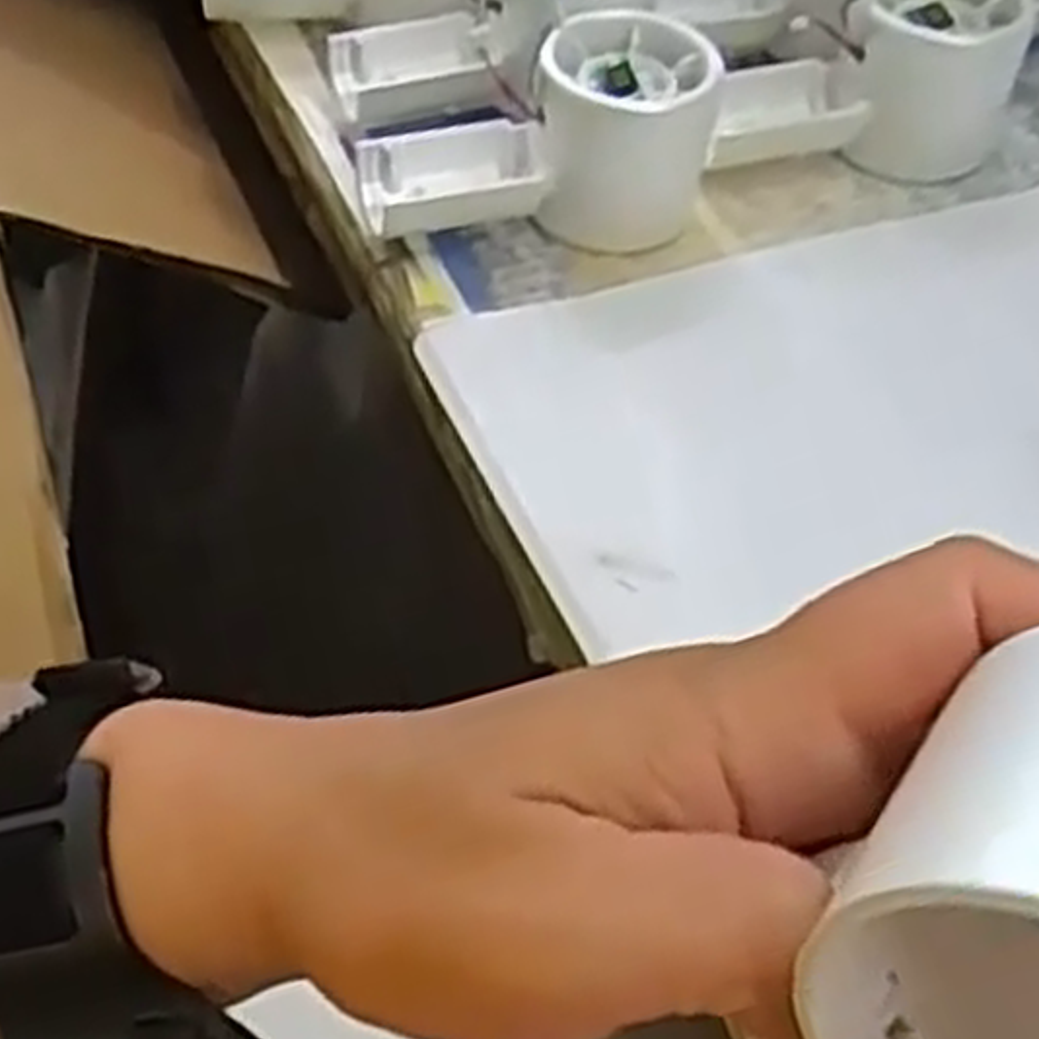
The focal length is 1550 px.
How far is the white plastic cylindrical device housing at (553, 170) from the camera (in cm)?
50.0
